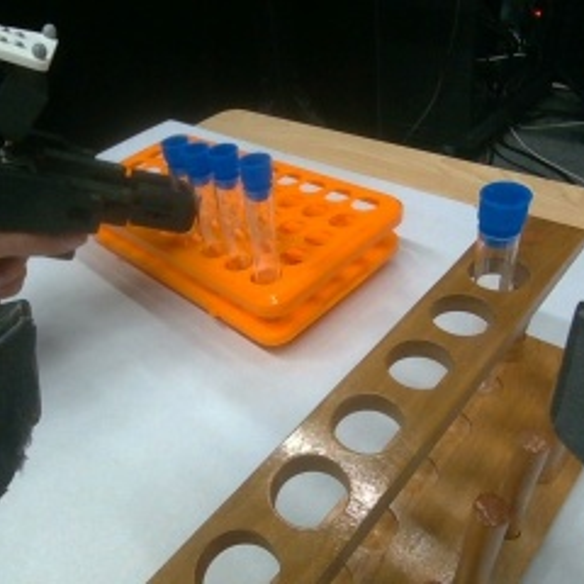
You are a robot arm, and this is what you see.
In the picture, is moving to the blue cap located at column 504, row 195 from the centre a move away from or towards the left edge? away from
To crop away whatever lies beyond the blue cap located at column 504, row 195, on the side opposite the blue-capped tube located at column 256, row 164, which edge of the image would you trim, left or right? right
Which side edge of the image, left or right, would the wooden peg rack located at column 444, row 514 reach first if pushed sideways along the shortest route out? right
